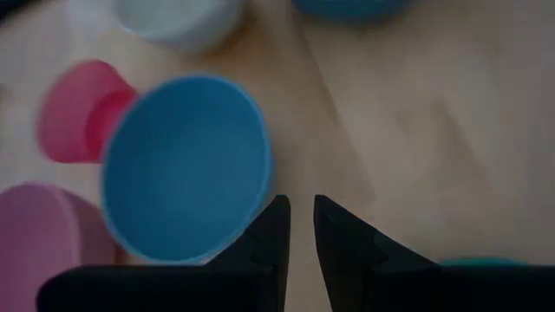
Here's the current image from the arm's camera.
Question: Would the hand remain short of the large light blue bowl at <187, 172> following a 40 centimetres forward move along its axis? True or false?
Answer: false

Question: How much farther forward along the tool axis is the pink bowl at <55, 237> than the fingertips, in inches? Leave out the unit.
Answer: 6.2

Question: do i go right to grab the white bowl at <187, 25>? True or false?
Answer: false

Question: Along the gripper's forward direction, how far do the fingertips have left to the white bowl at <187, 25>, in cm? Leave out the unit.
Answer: 18.0

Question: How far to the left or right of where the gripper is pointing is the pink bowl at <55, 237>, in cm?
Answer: left by 25.4

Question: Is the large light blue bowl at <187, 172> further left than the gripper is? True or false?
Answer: true

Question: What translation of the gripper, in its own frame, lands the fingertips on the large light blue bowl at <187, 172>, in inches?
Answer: left by 4.0, down by 2.1 and forward by 6.3

